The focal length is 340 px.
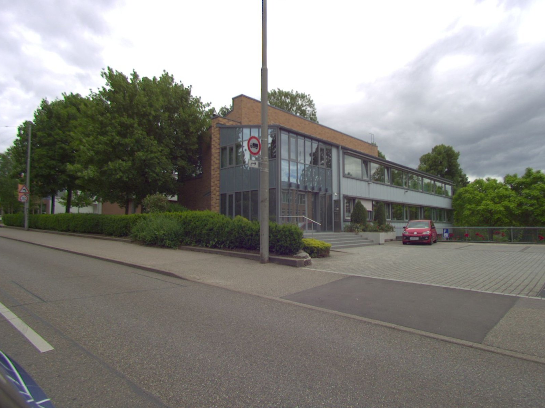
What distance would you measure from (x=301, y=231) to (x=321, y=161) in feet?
36.2

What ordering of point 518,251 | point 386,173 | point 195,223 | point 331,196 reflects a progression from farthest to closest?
point 386,173, point 331,196, point 518,251, point 195,223

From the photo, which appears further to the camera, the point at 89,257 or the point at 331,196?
the point at 331,196

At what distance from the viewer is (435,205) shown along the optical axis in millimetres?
36619

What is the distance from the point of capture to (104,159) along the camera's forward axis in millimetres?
22061

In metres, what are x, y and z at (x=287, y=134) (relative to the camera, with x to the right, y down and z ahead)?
(0.87, -3.73, 18.82)

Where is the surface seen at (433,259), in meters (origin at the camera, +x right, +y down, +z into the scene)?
(5.73, 1.93, 11.85)

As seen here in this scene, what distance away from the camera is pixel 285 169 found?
732 inches

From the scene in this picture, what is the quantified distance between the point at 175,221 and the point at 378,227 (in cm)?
1464

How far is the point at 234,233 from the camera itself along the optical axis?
1226 centimetres

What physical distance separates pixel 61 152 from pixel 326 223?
24750 mm

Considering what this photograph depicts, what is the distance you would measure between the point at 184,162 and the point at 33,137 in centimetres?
1804

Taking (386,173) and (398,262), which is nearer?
(398,262)

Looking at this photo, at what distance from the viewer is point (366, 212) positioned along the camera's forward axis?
71.1 feet

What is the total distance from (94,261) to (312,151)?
13.3 meters

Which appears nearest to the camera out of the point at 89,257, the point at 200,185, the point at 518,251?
the point at 89,257

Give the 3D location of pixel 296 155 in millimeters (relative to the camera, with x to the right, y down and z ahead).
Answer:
(1383, -2682, 19224)

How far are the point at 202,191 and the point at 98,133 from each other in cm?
779

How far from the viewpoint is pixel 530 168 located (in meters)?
37.0

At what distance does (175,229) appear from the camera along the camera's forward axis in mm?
14541

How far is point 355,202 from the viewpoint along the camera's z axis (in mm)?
23697

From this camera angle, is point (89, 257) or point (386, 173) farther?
point (386, 173)

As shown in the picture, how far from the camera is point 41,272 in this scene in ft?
27.0
